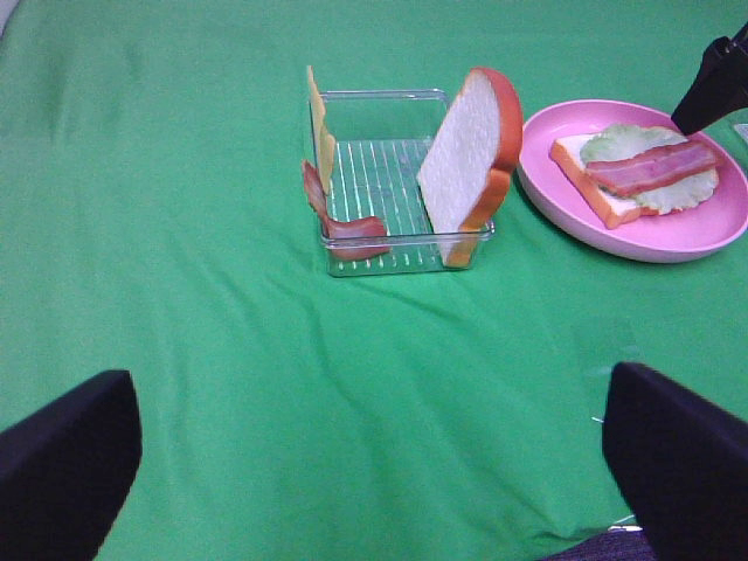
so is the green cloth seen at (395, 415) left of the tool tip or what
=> no
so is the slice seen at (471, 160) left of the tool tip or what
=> no
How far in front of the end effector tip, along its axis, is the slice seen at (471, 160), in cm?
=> 32.5 centimeters
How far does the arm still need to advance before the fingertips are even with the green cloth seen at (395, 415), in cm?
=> 22.3 centimeters
